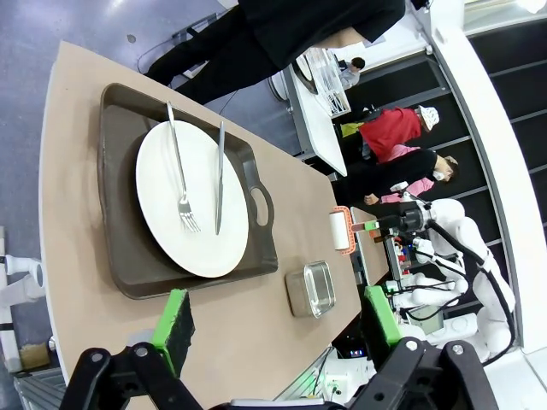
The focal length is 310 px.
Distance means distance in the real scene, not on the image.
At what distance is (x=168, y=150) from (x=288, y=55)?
2.612ft

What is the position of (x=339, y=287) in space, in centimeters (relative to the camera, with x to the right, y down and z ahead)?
(23.2, 26.9, 103.7)

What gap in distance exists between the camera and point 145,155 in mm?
398

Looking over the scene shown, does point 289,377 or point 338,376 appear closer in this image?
point 289,377

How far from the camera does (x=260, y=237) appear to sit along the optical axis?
0.639 meters

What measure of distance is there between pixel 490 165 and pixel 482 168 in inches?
9.24

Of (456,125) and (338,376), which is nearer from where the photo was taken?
(338,376)

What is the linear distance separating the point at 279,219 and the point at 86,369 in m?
0.683

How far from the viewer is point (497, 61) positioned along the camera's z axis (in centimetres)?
326.3

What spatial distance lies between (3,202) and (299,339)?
3.448ft

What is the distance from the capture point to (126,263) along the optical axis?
34.5 cm

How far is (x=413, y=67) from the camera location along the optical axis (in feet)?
13.142

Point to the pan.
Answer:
(309, 289)

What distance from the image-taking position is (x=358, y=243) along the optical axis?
2.104 meters

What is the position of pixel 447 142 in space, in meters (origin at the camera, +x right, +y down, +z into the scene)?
(2.467, -0.954, 3.847)

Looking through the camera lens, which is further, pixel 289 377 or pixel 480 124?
pixel 480 124

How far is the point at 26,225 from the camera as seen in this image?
2.801 ft

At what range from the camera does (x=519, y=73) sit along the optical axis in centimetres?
311.3

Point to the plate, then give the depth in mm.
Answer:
[192, 201], 477 mm
